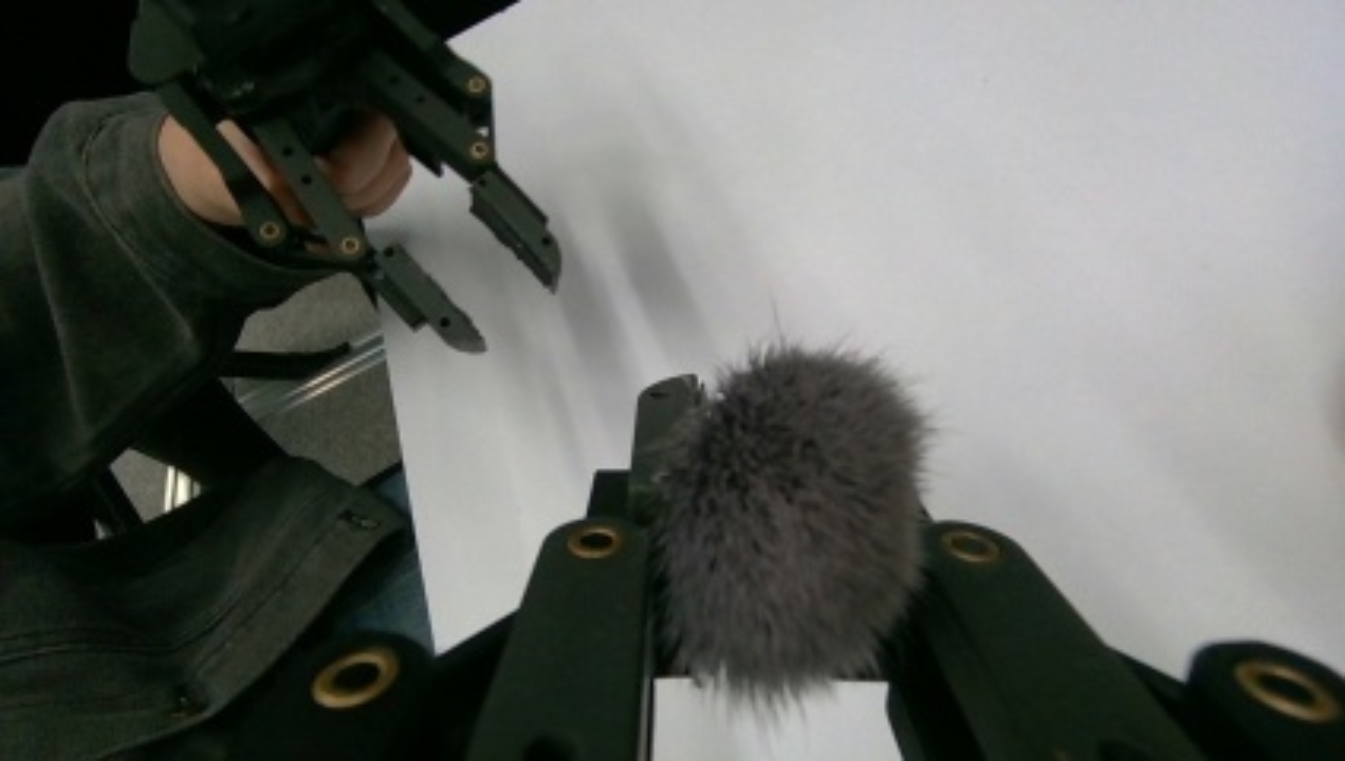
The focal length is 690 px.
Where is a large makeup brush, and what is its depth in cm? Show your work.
Pixel: (794, 508)
Edges: (655, 519), (921, 533)
Apparent size = sqrt((921 - 655)**2 + (533 - 519)**2) = 266 px
Physical size ~ 2.8 cm
Depth = focal length * physical size / apparent size = 690 * 2.8 / 266 = 7.3 cm
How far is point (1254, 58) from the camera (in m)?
0.263
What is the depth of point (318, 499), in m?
0.399
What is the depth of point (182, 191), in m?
0.267
